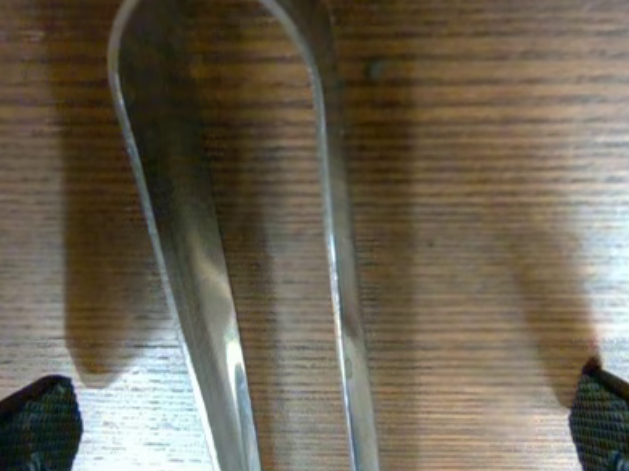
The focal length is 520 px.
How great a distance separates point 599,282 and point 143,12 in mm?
78

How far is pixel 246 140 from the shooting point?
0.074 metres

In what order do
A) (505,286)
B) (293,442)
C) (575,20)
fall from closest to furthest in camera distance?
(575,20) → (505,286) → (293,442)

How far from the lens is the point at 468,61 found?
0.216 ft

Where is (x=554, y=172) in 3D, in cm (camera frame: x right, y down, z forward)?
(3.4, -0.9, 7.3)

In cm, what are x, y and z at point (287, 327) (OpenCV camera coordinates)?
(-0.5, 1.6, 9.3)

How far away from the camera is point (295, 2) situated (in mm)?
64

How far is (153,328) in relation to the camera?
95mm

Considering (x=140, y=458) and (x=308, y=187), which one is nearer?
(x=308, y=187)

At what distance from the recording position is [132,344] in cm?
9.8

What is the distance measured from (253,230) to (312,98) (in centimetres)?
2.3

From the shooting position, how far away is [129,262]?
0.088m

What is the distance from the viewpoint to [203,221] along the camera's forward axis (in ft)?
0.268

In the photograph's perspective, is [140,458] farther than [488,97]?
Yes

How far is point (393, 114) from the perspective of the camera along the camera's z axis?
0.232ft

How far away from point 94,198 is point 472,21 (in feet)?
0.198

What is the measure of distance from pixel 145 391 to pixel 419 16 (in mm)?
84

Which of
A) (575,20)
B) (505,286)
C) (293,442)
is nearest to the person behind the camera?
(575,20)

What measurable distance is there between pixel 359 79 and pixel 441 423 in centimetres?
7.0

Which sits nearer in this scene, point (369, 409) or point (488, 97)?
point (488, 97)

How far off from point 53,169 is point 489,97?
6.4 centimetres

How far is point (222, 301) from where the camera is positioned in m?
0.090

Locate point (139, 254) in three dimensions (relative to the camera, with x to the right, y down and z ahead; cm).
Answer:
(-2.9, 0.3, 8.7)
